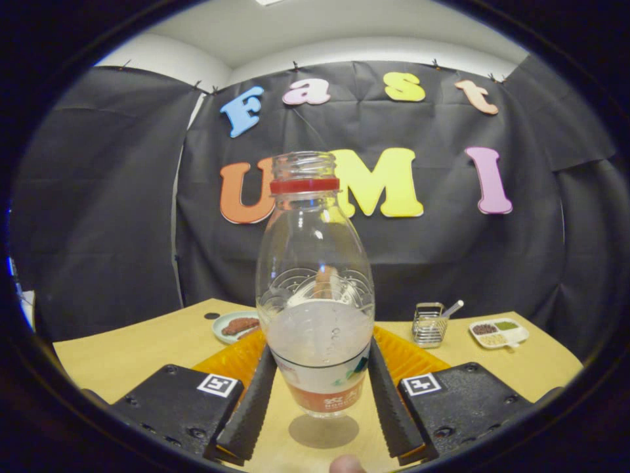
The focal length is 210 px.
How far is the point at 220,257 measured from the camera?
2.774 feet

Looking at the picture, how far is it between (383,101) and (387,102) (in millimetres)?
17

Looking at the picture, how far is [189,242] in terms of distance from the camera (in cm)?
93.3

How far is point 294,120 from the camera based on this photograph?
2.675ft

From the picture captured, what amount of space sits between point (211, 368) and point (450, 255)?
2.288 feet

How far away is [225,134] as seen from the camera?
0.94 m

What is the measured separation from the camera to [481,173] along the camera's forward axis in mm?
560

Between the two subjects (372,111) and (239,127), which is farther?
(239,127)

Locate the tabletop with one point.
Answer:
(144,348)

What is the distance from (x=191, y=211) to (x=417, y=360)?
1071mm

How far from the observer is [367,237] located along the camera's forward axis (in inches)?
26.45

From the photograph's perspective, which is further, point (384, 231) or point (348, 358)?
point (384, 231)

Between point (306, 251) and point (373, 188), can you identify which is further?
point (373, 188)

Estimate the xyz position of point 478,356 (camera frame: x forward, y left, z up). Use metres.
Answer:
(0.285, -0.349, -0.290)

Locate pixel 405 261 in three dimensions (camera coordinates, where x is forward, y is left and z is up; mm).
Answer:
(624, -282, -88)

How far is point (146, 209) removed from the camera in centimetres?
79.4

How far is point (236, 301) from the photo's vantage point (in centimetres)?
81.8

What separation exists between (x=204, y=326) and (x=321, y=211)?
646 millimetres

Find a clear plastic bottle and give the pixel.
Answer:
(315, 288)
